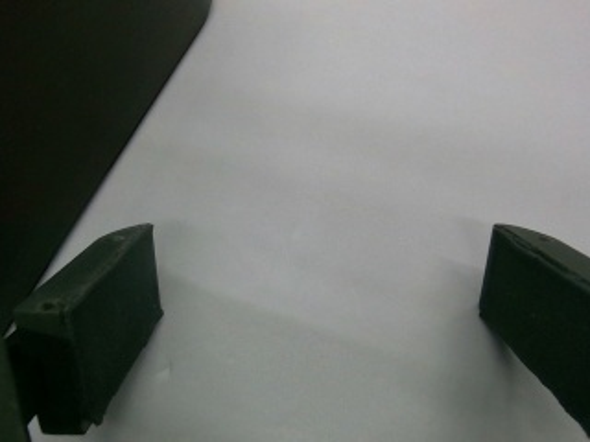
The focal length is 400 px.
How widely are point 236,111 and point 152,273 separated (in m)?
0.09

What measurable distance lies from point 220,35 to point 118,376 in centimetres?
15.8

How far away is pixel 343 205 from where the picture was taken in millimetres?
146

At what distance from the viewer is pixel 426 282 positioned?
13.3 centimetres

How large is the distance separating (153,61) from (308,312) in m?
0.12

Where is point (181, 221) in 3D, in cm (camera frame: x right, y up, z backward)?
(-4.1, 0.0, -14.5)

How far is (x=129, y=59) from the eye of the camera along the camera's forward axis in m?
0.15

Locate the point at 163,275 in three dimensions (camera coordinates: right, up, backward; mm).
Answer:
(-46, -19, -137)

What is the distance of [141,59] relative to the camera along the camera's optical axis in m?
0.16

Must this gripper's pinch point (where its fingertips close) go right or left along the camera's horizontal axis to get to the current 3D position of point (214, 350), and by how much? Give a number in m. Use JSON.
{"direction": "left", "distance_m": 0.032}

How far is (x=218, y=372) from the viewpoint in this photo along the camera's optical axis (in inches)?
4.82

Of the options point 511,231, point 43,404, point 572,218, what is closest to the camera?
point 43,404

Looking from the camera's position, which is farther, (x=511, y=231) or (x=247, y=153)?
(x=247, y=153)

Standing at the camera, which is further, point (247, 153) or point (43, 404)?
point (247, 153)

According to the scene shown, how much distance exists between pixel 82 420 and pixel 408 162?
13.0 centimetres

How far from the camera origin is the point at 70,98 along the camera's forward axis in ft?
0.43

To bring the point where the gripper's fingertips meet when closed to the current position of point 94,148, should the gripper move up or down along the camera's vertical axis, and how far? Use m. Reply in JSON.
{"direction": "up", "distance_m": 0.035}

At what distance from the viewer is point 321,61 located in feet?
0.58

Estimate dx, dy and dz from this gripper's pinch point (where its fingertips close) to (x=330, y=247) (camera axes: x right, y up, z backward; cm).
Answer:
(0.6, -0.1, -2.7)

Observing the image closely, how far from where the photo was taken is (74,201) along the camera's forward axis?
0.459 ft

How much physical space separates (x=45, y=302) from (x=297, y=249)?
8.5 centimetres

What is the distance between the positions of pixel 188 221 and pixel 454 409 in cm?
10.5

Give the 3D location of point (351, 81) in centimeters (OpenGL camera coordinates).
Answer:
(2.4, 5.9, -17.1)

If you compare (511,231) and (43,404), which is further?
(511,231)

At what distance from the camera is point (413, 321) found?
0.13 m

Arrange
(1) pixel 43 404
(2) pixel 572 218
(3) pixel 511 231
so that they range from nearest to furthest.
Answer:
1. (1) pixel 43 404
2. (3) pixel 511 231
3. (2) pixel 572 218

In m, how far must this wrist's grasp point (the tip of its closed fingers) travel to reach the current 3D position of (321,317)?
0.03
